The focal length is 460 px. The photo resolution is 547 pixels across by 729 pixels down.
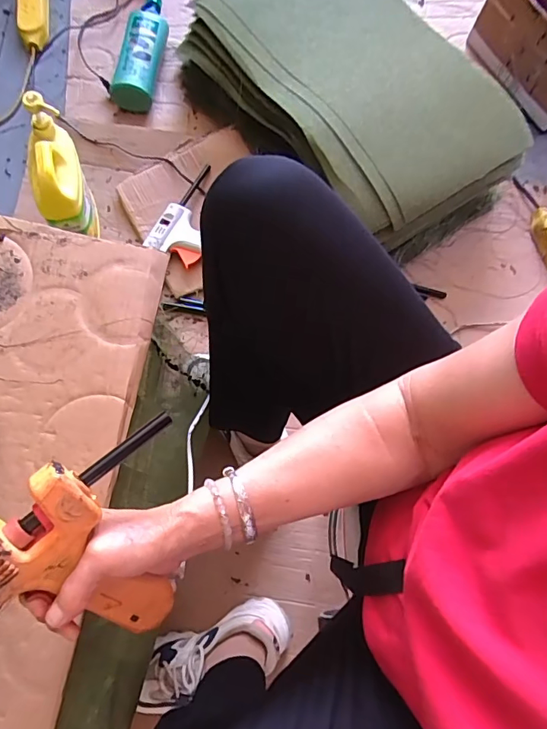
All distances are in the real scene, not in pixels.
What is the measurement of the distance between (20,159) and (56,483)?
864 millimetres

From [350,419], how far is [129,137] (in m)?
0.81

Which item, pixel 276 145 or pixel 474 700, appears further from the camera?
pixel 276 145

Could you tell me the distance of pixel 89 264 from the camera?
1.572ft

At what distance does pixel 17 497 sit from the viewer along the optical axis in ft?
1.32

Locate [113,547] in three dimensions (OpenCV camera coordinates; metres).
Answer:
(-0.110, 0.126, 0.296)

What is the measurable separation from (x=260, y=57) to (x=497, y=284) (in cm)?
59.2

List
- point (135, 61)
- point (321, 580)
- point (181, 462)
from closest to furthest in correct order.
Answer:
point (181, 462)
point (321, 580)
point (135, 61)

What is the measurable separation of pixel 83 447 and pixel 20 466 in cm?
6.2

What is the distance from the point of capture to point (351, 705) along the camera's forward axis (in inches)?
15.03

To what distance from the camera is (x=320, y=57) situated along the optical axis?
2.765 ft

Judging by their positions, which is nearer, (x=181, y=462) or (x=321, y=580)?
(x=181, y=462)

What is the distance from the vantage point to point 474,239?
3.128 ft

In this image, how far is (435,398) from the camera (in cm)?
34.1

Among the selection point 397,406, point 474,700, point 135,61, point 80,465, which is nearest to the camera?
point 474,700

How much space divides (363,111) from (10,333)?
666mm

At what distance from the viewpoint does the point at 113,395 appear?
44.1 centimetres

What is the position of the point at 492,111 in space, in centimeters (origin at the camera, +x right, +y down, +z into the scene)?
(35.7, -41.5, 85.5)

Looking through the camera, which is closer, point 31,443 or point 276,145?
point 31,443

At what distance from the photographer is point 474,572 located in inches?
10.33

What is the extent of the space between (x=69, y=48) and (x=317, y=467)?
3.558ft

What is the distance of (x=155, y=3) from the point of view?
39.00 inches

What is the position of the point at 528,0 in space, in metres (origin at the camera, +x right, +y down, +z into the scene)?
(0.467, -0.675, 0.985)
